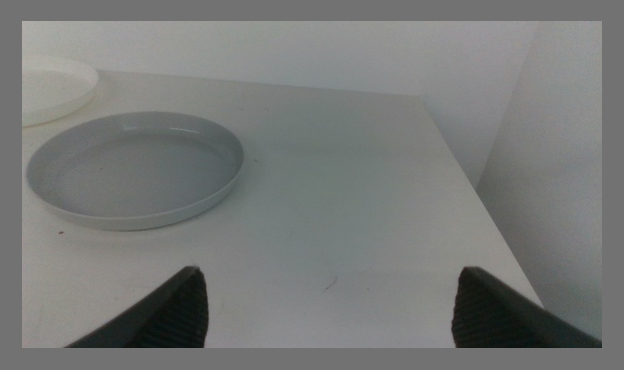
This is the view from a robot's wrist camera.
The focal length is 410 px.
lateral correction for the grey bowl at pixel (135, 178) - left
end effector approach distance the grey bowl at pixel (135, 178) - 0.264 m
